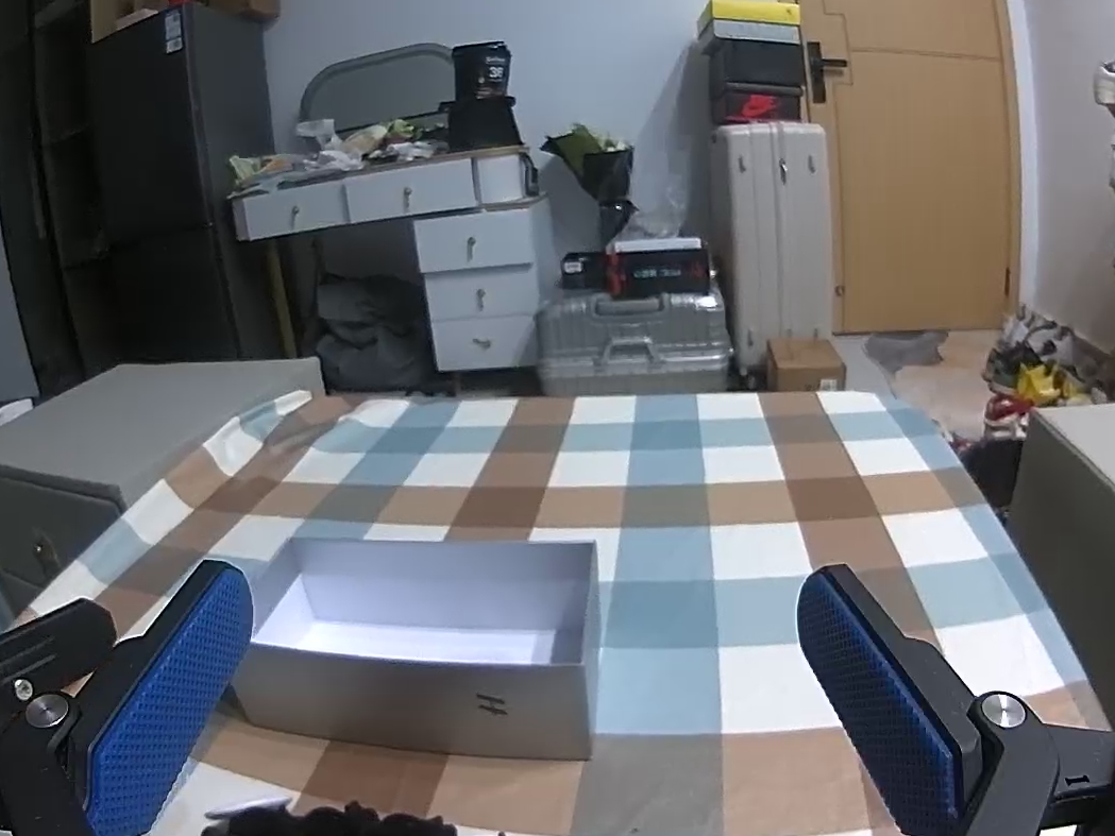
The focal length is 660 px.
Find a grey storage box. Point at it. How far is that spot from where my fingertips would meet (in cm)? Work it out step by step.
Where the fingertips would meet: pixel (534, 558), depth ≈ 12.9 cm
Grey storage box: pixel (668, 342), depth ≈ 156.4 cm
Ahead = object depth − fingertip depth = 156.4 − 12.9 = 143.5 cm
Right of the fingertips ≈ 33.5 cm
Down from the fingertips ≈ -12.2 cm
Straight-line distance = √(ahead² + right² + down²) = √(143.5² + 33.5² + (-12.2)²) = 147.9 cm
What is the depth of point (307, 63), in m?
2.16
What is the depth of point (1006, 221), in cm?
189.7
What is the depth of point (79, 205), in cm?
210.3
